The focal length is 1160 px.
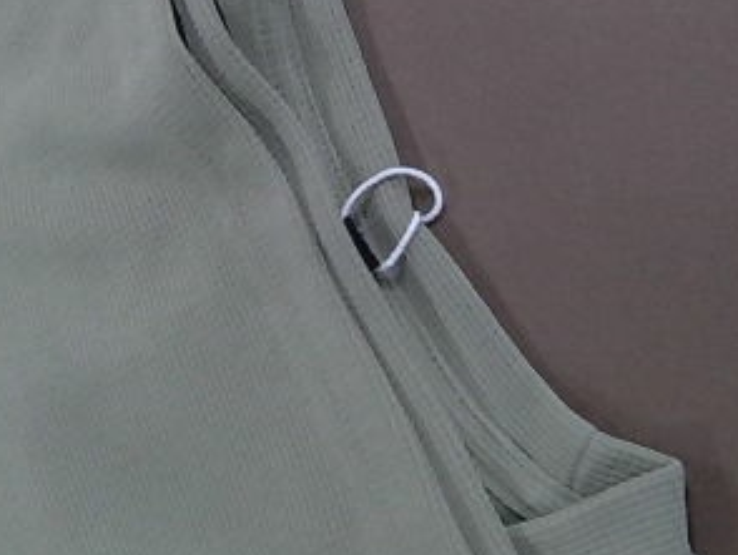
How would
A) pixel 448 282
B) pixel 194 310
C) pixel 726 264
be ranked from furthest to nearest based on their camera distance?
pixel 194 310
pixel 448 282
pixel 726 264

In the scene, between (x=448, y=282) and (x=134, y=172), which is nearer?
(x=448, y=282)

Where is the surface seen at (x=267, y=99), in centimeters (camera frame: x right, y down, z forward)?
(-2.6, -4.5, 29.1)

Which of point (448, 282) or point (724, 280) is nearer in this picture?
point (724, 280)

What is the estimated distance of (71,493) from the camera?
31.0 centimetres

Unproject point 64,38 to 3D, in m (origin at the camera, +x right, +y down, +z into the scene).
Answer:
(-0.084, -0.066, 0.317)

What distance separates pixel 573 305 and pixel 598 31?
0.062 metres

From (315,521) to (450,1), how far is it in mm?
129

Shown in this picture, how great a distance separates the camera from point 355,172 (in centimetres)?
28.4

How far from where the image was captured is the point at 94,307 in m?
0.310

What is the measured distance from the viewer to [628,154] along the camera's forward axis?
0.851 ft

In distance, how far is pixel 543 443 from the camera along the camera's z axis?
0.860ft

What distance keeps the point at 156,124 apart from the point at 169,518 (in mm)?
103

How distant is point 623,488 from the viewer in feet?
0.815

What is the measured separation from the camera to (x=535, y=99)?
26.8 cm

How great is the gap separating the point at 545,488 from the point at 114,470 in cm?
11.5

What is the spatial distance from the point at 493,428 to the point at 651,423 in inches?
1.38

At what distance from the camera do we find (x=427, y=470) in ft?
0.874

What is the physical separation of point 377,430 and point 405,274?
37 millimetres

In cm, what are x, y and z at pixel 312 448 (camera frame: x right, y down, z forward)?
(-1.4, 4.1, 28.2)

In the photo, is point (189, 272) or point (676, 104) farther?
point (189, 272)

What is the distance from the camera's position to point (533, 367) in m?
0.266

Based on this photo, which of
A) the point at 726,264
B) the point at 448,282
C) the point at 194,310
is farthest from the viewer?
the point at 194,310
